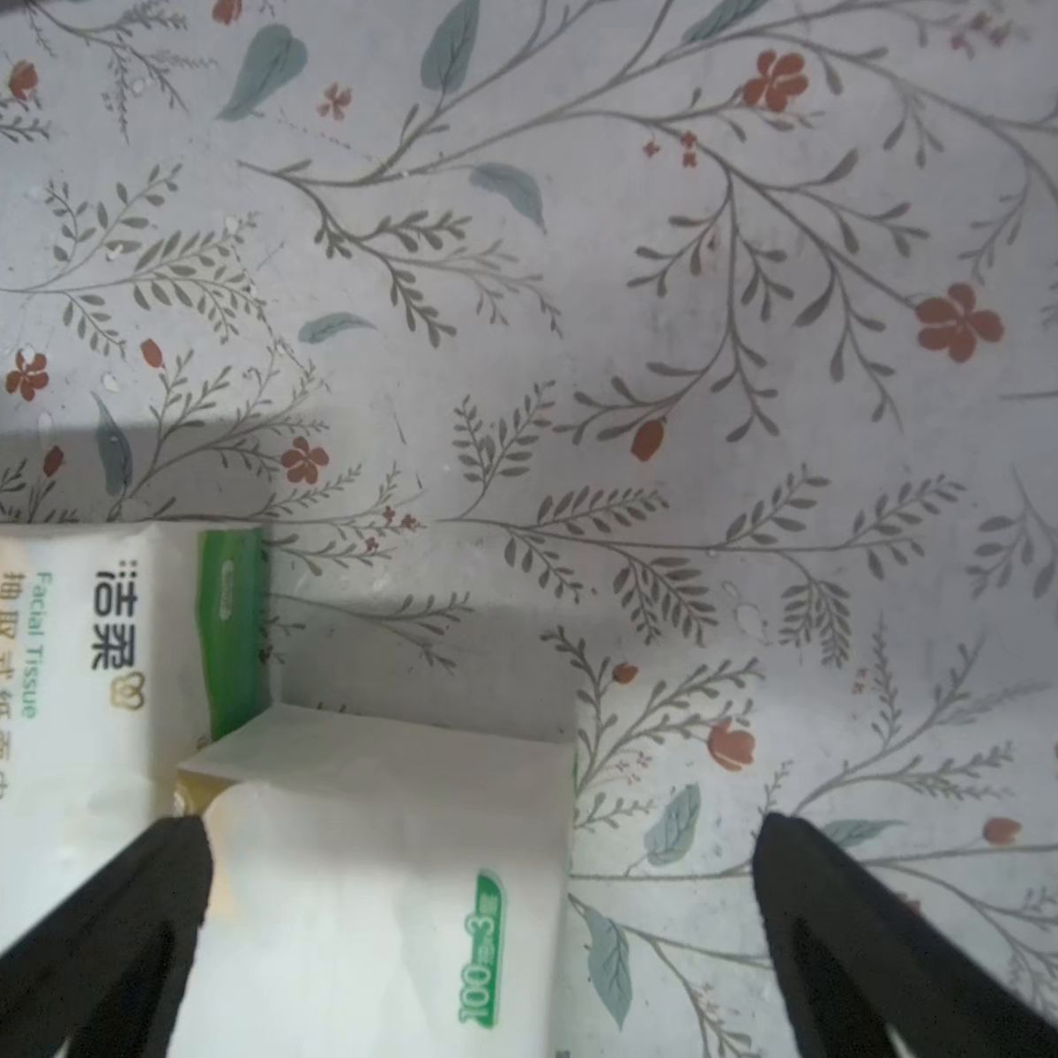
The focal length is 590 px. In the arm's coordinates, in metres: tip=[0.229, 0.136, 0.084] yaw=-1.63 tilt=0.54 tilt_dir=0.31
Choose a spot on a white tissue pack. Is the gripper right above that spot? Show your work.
White tissue pack: at (391, 835)
Where the gripper would land: (519, 767)
Gap right in the image ≈ -0.024 m
Gap up in the image ≈ -0.009 m
Image right, in the arm's axes = (cos(yaw), sin(yaw)) = (cos(-1.63), sin(-1.63)) = (-0.059, -0.998)
Image up, in the arm's axes = (-sin(yaw), cos(yaw)) = (0.998, -0.059)
Move = gap right × image right + gap up × image up = -0.024 × (-0.059, -0.998) + (-0.009) × (0.998, -0.059) = (-0.008, 0.024) m
Goal = tip + move = (0.229, 0.136) + (-0.008, 0.024) = (0.221, 0.160) m
Length of the move = √((-0.008)² + 0.024²) = 0.025 m
Lined up (within 0.02 m)? 0.025 ≥ 0.02, so no
